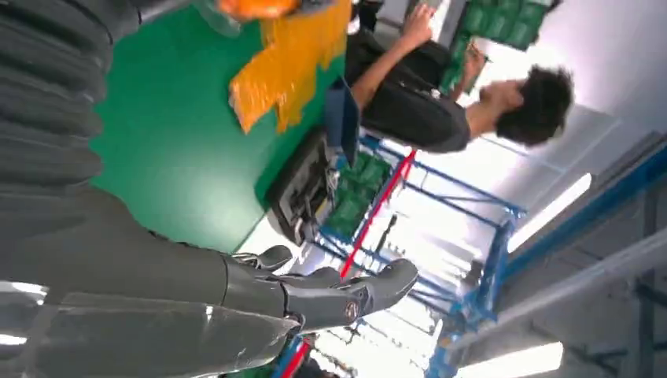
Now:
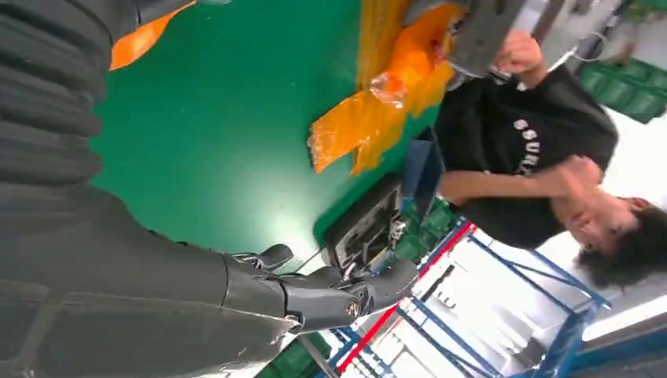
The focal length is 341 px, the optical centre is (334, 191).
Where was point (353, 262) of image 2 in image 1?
[300, 218]
